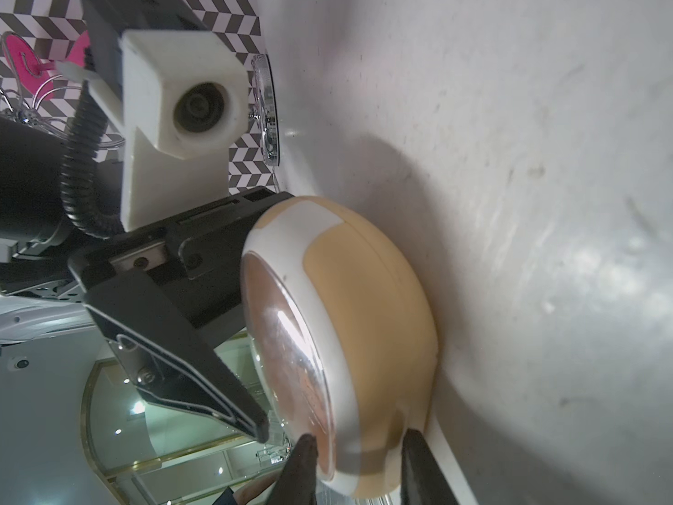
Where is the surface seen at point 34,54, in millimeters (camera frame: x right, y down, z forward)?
(-418, -255, 438)

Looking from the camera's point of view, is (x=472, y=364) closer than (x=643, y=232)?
No

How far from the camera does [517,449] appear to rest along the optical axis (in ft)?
0.234

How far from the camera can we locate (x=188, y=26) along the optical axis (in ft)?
0.345

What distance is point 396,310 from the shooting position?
0.086 meters

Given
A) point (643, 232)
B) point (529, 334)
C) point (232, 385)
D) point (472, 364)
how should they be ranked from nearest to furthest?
point (643, 232), point (529, 334), point (472, 364), point (232, 385)

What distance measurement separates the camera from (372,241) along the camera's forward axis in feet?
0.306

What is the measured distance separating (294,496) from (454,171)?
0.076m

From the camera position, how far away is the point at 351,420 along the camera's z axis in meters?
0.083

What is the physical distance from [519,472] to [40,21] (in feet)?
2.171

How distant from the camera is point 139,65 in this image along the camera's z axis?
9.5cm

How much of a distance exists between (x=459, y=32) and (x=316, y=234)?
0.057 metres

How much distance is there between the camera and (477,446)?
86mm

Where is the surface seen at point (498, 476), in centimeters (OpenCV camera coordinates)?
(4.3, 5.6, 7.9)

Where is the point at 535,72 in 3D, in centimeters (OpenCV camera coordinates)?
(3.3, -2.8, 5.1)

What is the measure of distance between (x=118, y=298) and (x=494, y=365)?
13.3 centimetres

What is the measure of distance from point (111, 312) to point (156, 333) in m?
0.019

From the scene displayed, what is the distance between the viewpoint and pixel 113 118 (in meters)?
0.119

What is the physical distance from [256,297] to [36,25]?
22.55 inches

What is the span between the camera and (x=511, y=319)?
0.066 metres

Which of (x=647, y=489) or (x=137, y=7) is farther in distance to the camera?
(x=137, y=7)

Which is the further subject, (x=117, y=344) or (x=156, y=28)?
(x=117, y=344)

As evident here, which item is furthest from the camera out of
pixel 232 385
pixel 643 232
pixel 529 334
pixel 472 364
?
pixel 232 385
